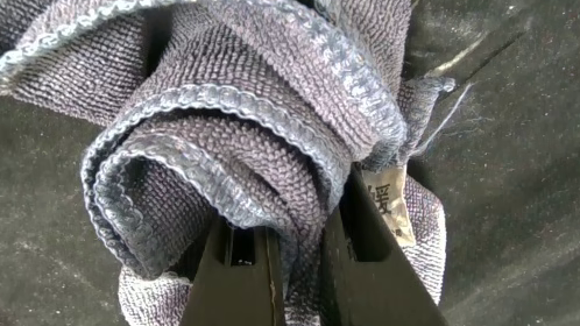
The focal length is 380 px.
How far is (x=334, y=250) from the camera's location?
0.09 metres

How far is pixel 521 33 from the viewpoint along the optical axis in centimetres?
11.7

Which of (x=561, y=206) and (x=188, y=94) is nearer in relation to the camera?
(x=188, y=94)

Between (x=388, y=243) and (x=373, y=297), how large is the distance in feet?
0.05

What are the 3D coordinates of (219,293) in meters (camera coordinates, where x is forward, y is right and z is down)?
(0.077, -0.015, 0.027)

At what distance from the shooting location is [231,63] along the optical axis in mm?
81

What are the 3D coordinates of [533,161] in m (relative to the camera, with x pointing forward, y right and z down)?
(0.147, 0.089, -0.001)

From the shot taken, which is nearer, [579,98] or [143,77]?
[143,77]

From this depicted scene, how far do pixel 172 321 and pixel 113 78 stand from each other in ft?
0.24

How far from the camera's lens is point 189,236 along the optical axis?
10.2 centimetres

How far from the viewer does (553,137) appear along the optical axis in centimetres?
14.3

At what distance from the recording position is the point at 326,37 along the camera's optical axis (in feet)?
0.26

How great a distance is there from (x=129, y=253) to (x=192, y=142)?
4.1 cm

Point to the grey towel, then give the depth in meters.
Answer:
[238,127], 0.081 meters

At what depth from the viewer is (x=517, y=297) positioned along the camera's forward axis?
197mm

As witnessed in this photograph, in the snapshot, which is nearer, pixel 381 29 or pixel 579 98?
pixel 381 29

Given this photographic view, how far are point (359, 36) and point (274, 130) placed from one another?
32 millimetres

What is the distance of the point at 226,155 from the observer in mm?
80
